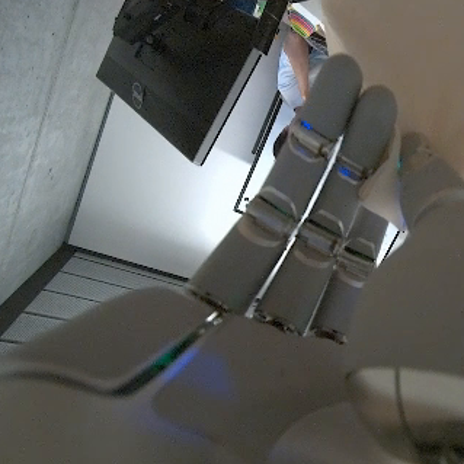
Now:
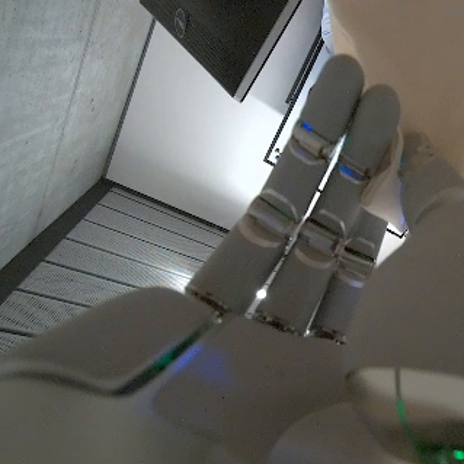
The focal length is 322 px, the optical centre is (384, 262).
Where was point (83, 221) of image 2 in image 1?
[43, 292]
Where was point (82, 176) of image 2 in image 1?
[41, 245]
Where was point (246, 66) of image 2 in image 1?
[204, 131]
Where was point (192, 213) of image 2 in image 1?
[162, 269]
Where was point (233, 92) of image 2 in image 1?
[192, 157]
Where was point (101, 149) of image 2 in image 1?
[62, 215]
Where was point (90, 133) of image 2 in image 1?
[50, 201]
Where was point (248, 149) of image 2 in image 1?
[216, 200]
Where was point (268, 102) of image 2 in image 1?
[234, 153]
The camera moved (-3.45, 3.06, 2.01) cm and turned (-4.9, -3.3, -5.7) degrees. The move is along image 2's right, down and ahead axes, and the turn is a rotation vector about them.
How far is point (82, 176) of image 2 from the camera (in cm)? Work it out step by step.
Same point in image 1: (41, 245)
Lens distortion: small, but non-square pixels can throw off triangulation
Estimated depth ≈ 173.9 cm
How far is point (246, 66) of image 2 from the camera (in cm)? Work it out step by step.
Same point in image 1: (204, 131)
Lens distortion: small, but non-square pixels can throw off triangulation
Estimated depth ≈ 78.0 cm
